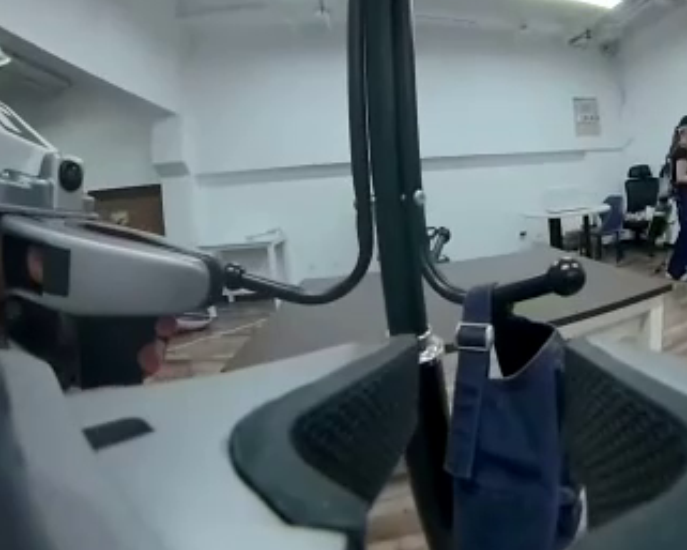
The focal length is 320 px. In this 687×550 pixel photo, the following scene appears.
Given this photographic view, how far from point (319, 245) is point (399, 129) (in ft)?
12.04

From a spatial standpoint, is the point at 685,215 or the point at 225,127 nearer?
the point at 685,215

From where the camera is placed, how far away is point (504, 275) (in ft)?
3.81

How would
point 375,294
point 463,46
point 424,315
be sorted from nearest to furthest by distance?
point 424,315, point 375,294, point 463,46

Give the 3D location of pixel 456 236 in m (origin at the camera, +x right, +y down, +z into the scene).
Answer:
(1.321, -0.429, 3.703)

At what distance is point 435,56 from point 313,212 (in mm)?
2359

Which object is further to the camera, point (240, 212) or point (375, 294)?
point (240, 212)

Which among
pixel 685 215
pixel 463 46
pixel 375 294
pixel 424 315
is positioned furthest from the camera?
pixel 463 46

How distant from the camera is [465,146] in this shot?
3.41 metres

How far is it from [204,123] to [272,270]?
185.5 cm

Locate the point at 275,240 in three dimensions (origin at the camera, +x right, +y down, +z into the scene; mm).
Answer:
(-717, -338, 3574)

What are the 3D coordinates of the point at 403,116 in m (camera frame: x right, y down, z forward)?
(0.037, -0.112, 0.212)

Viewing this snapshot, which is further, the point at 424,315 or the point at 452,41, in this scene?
the point at 452,41

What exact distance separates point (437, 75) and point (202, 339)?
3.68 metres

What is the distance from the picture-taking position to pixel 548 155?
334.7 cm

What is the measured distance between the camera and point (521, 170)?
3.43 m

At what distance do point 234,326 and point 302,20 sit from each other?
132.47 inches

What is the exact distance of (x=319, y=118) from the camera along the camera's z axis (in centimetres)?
350.2

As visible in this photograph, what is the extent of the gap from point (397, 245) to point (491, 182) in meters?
3.83

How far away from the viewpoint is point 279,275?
374.9 centimetres

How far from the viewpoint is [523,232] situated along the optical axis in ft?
11.88

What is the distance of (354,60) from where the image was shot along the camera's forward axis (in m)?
0.22

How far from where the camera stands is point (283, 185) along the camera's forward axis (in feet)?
12.28
